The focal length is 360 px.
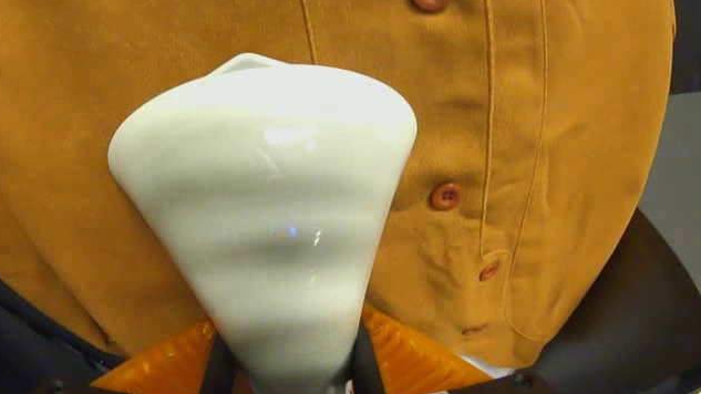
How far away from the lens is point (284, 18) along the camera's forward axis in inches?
3.72

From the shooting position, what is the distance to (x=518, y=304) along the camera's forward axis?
0.236m

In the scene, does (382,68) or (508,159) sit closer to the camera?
(382,68)

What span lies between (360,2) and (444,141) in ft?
0.222

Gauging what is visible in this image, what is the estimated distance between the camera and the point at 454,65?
11.8 cm

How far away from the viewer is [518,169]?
161 mm

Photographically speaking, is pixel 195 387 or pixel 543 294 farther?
pixel 543 294

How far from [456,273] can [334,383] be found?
100 millimetres

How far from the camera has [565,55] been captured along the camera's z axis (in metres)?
0.128

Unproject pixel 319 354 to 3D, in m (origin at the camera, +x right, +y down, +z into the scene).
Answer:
(-0.008, 0.061, 0.111)

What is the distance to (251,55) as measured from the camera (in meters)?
0.098

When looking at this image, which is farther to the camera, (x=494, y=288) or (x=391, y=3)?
(x=494, y=288)

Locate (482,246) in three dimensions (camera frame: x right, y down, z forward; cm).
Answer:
(7.0, 3.1, 18.3)

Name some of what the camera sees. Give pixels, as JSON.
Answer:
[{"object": "garment steamer", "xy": [269, 194]}]

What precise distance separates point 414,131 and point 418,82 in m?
0.021

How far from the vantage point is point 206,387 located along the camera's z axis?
8.3cm

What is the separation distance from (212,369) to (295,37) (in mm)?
121

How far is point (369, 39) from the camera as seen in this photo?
10.5cm
